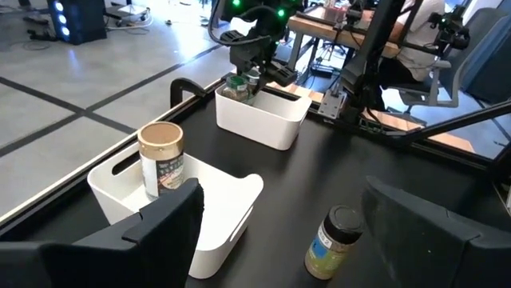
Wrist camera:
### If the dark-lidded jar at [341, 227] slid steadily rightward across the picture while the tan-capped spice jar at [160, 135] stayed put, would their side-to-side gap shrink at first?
no

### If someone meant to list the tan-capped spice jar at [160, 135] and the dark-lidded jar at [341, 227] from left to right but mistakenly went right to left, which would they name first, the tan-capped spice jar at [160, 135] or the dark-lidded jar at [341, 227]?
the dark-lidded jar

